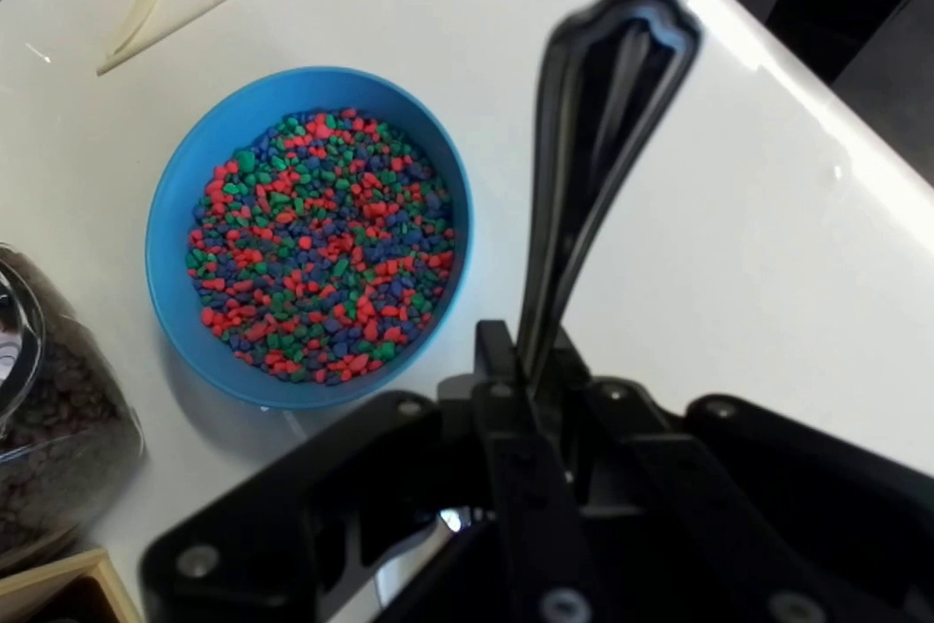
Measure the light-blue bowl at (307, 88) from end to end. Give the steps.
Physical span ≈ 17.5 cm
Endpoints: (236, 397), (380, 78)
Span in pixels = √((380 − 236)² + (397 − 78)²) = 350 px
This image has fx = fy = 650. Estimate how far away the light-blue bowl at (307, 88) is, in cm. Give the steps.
Distance = focal length × physical span ÷ span in pixels = 650 × 17.5 ÷ 350 = 32.5 cm
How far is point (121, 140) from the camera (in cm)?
43.5
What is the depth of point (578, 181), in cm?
11.7
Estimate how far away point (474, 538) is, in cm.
9.1
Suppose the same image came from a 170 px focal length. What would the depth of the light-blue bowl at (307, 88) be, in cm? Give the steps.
Distance = focal length × physical span ÷ span in pixels = 170 × 17.5 ÷ 350 = 8.5 cm
